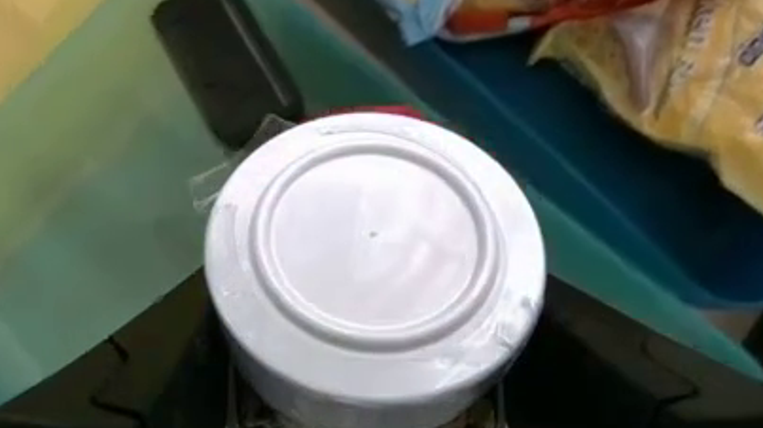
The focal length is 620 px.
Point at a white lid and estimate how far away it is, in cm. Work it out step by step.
Location: (375, 254)
Opposite edges: (207, 260), (544, 260)
Span in the image = 544 − 207 = 337 px
Real span ≈ 4.3 cm
Distance = focal length × real span ÷ span in the image = 620 × 4.3 ÷ 337 = 7.9 cm
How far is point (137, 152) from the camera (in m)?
0.29
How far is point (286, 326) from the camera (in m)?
0.07
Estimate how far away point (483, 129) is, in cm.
20.4
